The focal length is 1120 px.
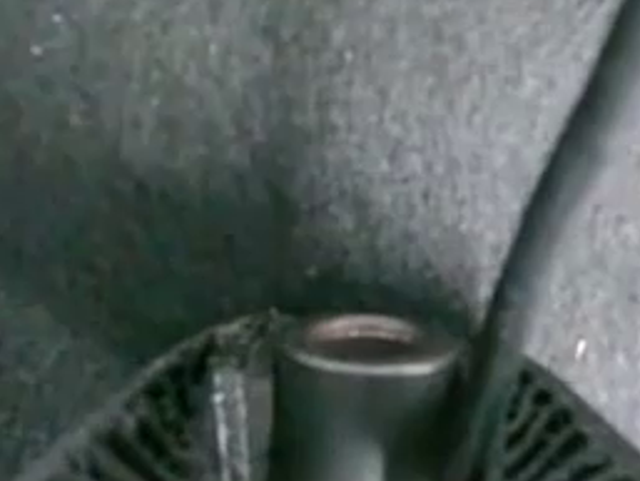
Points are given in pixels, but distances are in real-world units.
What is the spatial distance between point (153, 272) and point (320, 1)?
34mm

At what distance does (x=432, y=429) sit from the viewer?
0.11 meters

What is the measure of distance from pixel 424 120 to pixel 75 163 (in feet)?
0.12

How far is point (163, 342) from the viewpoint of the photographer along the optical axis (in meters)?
0.12

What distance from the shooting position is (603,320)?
119mm

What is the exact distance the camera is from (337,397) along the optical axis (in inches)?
4.24

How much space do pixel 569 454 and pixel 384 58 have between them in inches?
1.71

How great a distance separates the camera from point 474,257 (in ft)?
0.39

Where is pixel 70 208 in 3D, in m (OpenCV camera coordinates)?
(-0.026, -0.003, 0.121)

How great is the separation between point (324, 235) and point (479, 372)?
2.2 cm

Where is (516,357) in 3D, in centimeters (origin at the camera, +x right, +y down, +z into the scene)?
(2.0, 1.2, 11.5)

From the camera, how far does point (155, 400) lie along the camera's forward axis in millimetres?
109

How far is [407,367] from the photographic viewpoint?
0.11m

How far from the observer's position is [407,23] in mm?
114

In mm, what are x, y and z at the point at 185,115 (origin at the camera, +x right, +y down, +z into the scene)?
(-14, -13, 118)

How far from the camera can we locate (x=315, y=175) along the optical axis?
118 mm
